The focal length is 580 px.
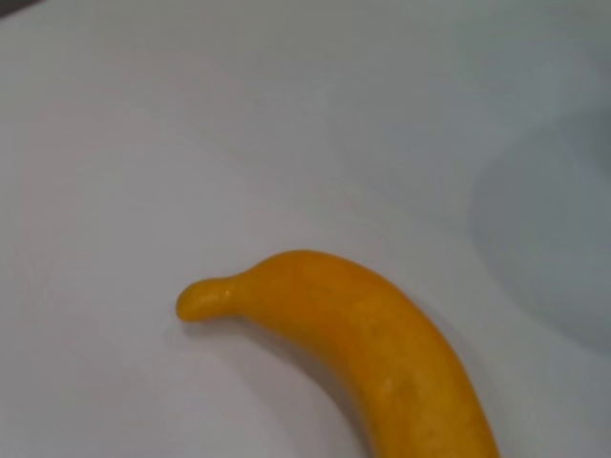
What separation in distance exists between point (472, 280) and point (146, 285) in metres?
0.14

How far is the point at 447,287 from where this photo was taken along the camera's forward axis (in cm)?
24.0

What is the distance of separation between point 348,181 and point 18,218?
16.1cm

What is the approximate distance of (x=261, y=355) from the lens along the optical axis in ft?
0.77

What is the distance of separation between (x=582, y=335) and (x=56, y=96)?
292 mm

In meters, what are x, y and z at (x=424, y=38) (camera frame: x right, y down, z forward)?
(0.070, -0.108, 0.328)

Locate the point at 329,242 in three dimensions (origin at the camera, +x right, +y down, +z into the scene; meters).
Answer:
(0.014, 0.005, 0.260)

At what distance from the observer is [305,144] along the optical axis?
29.5 centimetres

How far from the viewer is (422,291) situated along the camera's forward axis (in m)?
0.24

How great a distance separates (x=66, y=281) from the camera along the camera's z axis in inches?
10.33

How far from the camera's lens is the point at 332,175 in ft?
0.93

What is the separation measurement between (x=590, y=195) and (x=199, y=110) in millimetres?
197

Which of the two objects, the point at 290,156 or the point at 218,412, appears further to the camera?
the point at 290,156

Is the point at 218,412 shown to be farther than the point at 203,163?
No

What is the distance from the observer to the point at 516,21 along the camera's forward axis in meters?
0.33

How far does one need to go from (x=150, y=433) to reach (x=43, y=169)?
0.15 metres

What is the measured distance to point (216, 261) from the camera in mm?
261

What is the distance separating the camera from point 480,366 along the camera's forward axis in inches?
8.62

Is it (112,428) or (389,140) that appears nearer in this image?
(112,428)

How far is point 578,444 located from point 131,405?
6.39 inches

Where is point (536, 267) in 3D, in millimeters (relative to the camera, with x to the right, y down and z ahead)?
(99, 15, 244)
